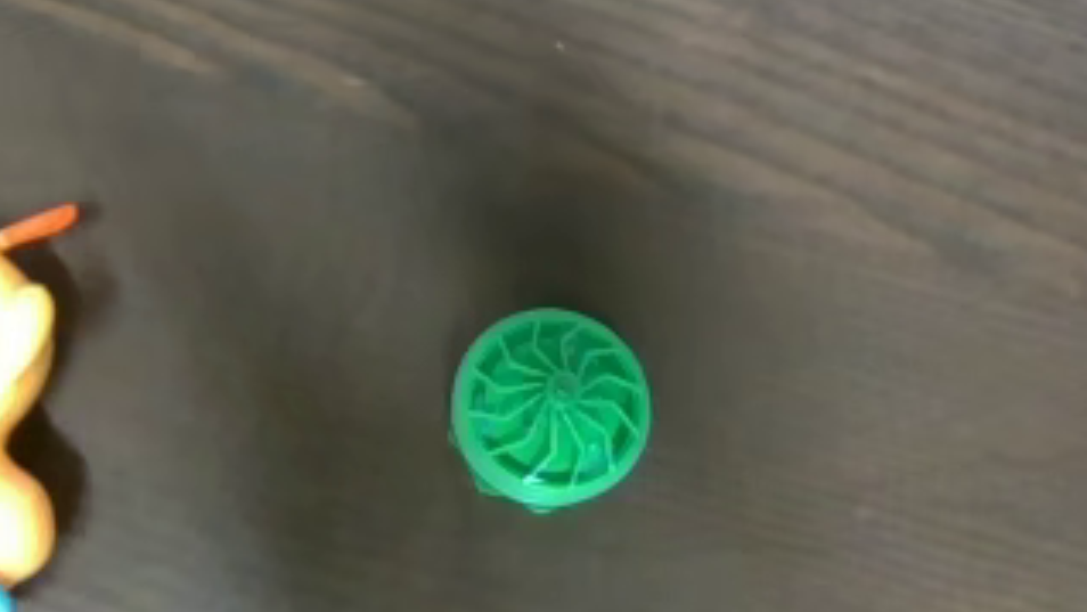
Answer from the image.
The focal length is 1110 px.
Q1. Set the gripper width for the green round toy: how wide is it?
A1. approx. 51 mm

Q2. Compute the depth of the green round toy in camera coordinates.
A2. approx. 282 mm

